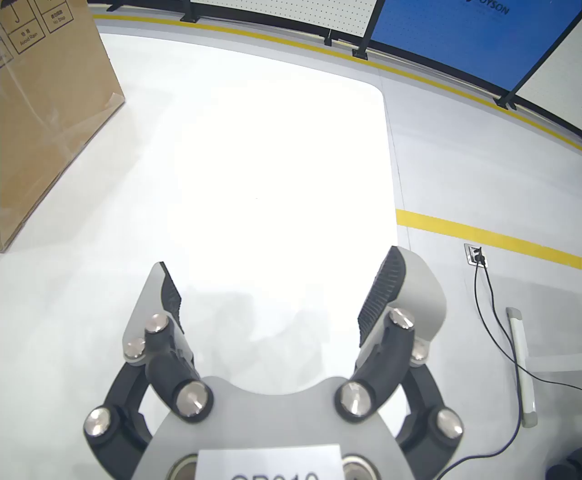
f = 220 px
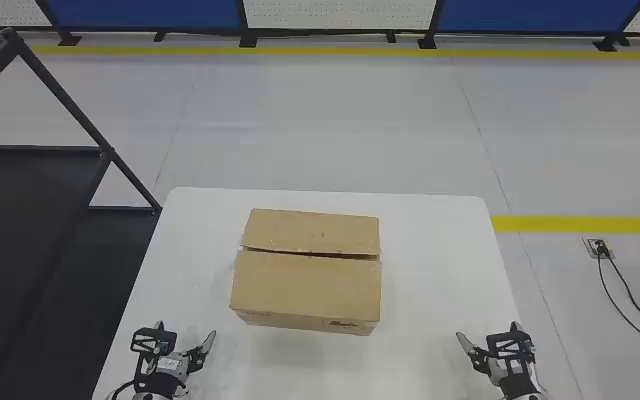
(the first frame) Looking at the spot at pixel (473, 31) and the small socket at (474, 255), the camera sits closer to the small socket at (474, 255).
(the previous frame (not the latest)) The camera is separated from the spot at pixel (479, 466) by 64.9 cm.
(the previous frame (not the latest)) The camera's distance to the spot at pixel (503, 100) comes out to 193.2 cm.
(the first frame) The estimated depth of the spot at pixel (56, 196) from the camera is 21.4 cm.
